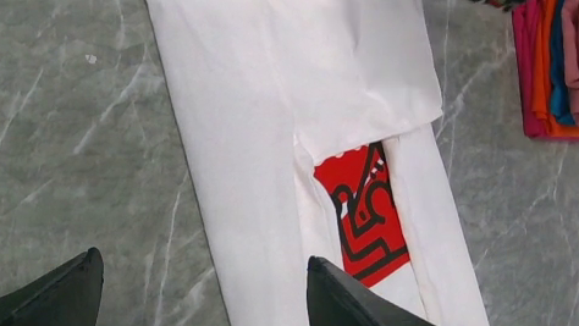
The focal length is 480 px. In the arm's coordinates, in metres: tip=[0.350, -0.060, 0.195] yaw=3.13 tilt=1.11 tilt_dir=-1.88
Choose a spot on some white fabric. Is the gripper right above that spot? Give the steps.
White fabric: at (287, 16)
Spot straight below the gripper: (70, 270)
Error right in the picture ≈ 0.164 m
Error up in the picture ≈ 0.217 m
Picture right, in the arm's axes = (cos(yaw), sin(yaw)) = (cos(3.13), sin(3.13)) = (-1.000, 0.012)
Picture up, in the arm's axes = (-sin(yaw), cos(yaw)) = (-0.012, -1.000)
Move = error right * picture right + error up * picture up = 0.164 * (-1.000, 0.012) + 0.217 * (-0.012, -1.000) = (-0.167, -0.215) m
Target = tip + move = (0.350, -0.060) + (-0.167, -0.215) = (0.183, -0.275) m
Length of the move = sqrt((-0.167)^2 + (-0.215)^2) = 0.272 m
Lined up (within 0.02 m)? 0.272 >= 0.02, so no
